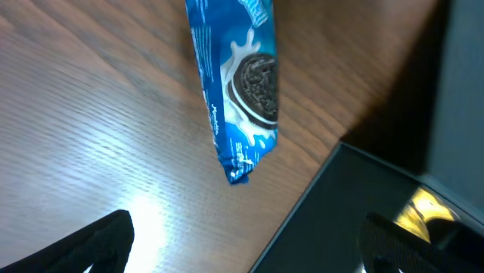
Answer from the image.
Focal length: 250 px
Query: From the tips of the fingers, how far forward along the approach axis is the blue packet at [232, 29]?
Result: Something like 7.6 centimeters.
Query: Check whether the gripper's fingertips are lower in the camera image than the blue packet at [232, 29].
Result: Yes.
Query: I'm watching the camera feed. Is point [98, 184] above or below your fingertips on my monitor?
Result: Point [98, 184] appears above the fingertips in the 2D image.
